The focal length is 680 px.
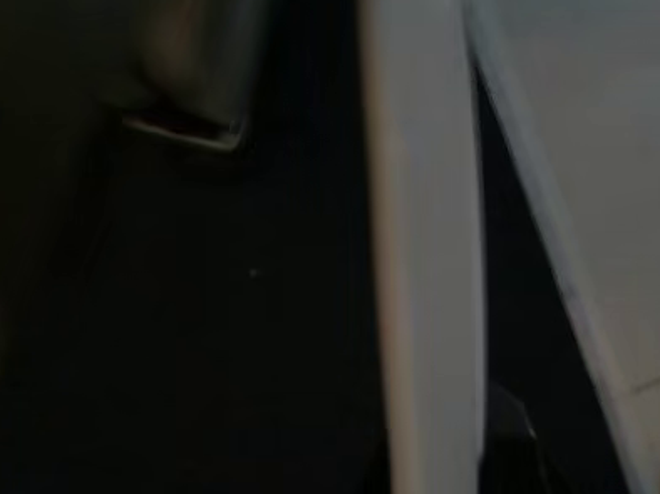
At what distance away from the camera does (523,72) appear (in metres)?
0.629

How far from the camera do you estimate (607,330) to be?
2.331 ft

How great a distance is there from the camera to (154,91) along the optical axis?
1.453ft

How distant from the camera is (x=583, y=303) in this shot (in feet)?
2.280

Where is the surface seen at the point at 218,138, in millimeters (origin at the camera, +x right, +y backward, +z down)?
(-92, -584, -91)

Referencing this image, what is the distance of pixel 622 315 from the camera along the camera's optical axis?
0.711 meters

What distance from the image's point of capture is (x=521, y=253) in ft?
2.221

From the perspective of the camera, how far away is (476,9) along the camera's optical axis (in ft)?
2.043

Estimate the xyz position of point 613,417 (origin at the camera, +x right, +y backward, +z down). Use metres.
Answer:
(0.328, -0.744, 0.197)

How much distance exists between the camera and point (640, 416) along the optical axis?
2.463ft

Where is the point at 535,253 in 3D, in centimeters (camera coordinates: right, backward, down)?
(21.1, -67.7, 0.7)

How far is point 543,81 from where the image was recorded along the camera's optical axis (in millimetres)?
632
